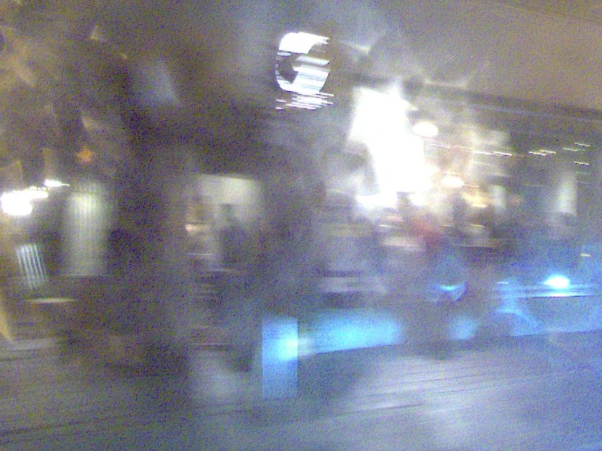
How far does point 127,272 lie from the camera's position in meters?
8.02

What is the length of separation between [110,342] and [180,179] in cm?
217

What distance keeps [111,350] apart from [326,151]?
11.4ft

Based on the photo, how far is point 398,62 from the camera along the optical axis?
941 cm

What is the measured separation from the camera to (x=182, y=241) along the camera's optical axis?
376 inches

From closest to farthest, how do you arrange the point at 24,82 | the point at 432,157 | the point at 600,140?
1. the point at 24,82
2. the point at 600,140
3. the point at 432,157

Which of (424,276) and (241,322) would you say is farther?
(424,276)

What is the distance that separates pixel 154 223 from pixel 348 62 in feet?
10.3

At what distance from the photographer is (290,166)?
28.0 ft

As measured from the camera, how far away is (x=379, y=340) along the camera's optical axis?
9148 millimetres

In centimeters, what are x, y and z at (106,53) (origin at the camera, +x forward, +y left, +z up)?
(919, 249, 212)

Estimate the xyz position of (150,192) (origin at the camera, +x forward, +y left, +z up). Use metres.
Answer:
(9.07, 1.92, 0.40)

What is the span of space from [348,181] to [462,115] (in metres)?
2.12

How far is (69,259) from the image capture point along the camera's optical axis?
39.3ft

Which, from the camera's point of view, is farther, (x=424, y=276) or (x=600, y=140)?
(x=600, y=140)

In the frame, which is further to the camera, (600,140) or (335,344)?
(600,140)

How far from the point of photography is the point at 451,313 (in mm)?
9734

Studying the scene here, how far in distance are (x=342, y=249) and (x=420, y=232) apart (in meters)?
1.89

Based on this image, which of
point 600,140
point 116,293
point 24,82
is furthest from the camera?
point 600,140

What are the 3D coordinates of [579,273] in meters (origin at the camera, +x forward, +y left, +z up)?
(11.50, -4.50, -0.74)

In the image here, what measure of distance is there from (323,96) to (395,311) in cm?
318

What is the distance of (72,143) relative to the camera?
26.9 feet

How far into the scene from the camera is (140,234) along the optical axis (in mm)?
9136
